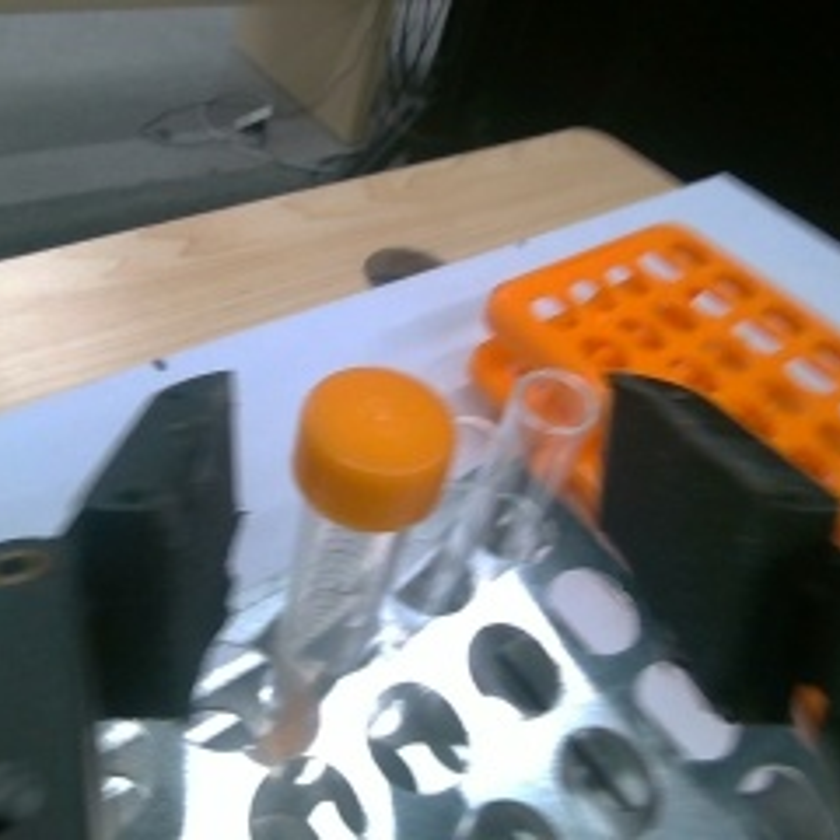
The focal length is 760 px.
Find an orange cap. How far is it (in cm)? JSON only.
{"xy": [372, 460], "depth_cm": 9.4}
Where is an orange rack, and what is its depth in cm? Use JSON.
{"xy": [649, 306], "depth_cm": 27.5}
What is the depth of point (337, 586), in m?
0.10
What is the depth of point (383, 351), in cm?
30.5
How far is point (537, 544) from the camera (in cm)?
15.9
